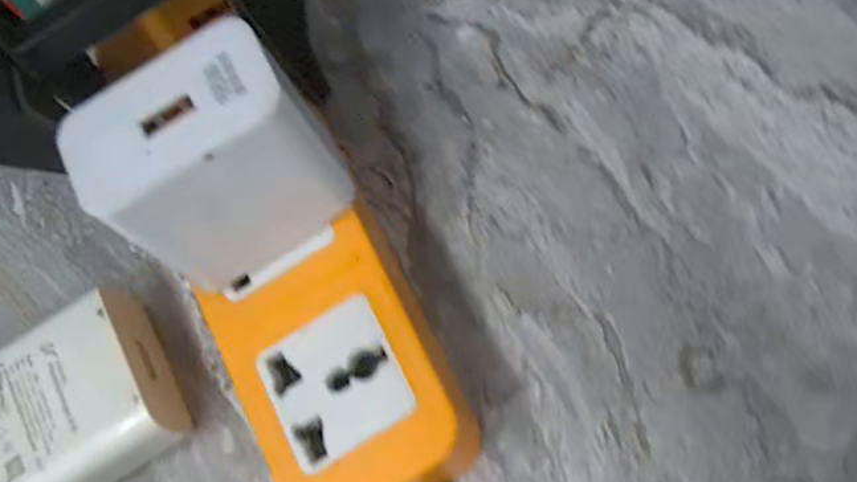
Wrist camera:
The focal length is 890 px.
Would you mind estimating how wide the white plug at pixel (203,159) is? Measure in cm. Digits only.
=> 4.9
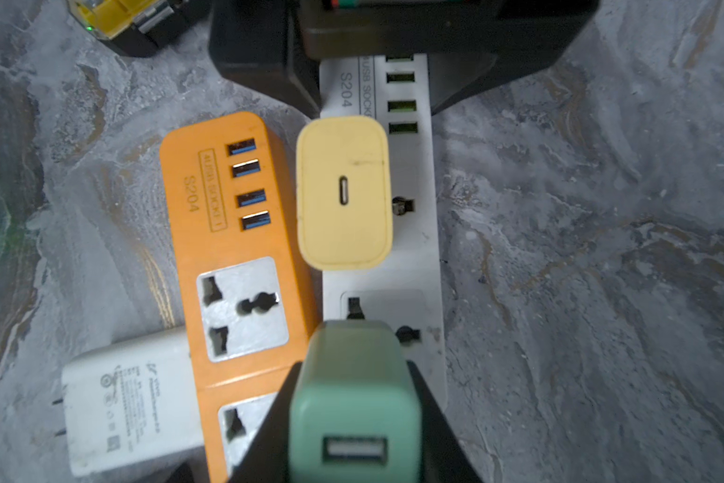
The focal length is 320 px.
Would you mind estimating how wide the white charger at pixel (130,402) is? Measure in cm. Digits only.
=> 5.5
